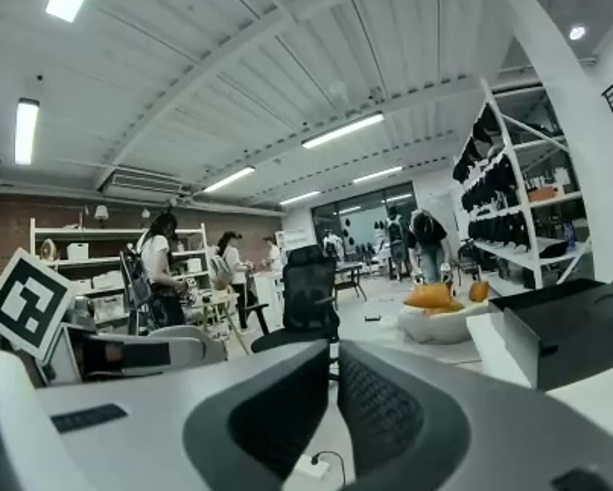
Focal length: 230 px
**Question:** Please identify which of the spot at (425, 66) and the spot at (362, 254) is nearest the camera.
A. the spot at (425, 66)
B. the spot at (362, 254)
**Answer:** A

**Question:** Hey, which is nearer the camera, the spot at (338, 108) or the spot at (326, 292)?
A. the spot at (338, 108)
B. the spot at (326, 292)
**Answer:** B

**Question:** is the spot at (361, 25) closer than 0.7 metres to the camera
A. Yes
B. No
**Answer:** B

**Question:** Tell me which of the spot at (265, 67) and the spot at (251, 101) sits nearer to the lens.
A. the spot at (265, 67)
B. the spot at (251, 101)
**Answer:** A

